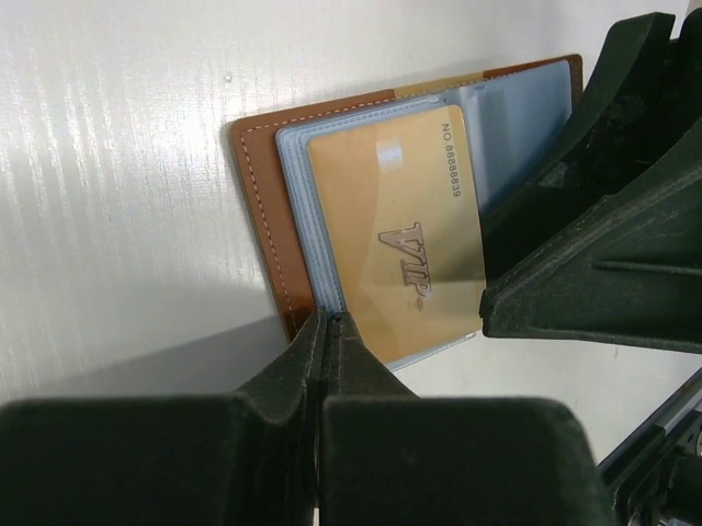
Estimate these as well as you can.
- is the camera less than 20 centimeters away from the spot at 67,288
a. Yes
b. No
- a.
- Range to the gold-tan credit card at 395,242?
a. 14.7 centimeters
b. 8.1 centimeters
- a.
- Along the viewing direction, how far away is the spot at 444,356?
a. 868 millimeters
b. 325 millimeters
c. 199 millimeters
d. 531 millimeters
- c.
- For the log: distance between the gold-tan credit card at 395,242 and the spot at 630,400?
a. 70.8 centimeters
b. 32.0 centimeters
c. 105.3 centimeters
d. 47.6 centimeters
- b.
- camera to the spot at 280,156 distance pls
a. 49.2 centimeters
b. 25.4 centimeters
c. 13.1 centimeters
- c.
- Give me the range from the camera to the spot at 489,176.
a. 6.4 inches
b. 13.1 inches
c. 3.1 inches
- a.
